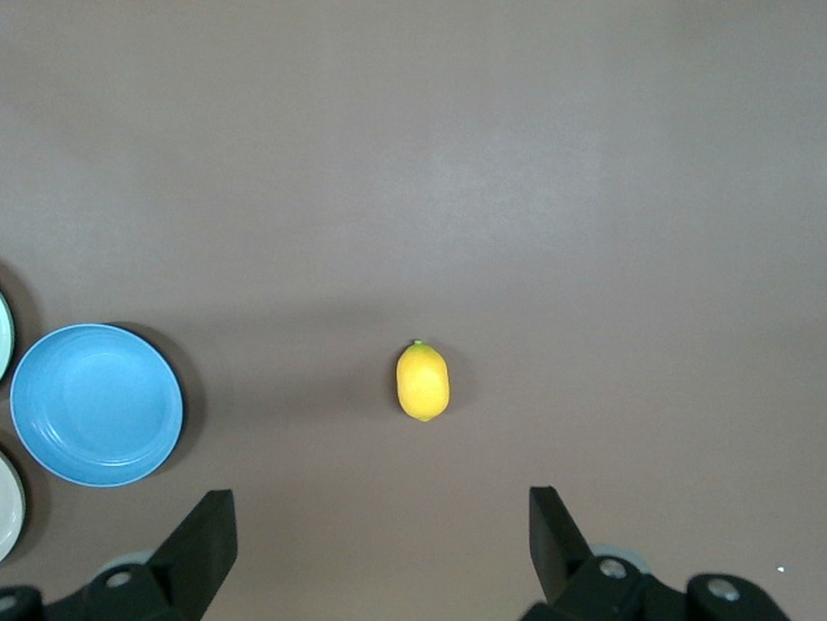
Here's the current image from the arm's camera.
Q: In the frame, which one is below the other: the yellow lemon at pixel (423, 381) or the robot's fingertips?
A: the robot's fingertips
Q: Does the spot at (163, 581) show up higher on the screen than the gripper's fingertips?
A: no
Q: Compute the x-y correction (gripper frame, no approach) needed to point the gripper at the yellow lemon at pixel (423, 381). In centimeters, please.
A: right: 2.2, down: 6.0
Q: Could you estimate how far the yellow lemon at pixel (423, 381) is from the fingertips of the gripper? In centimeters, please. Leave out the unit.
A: 38.6
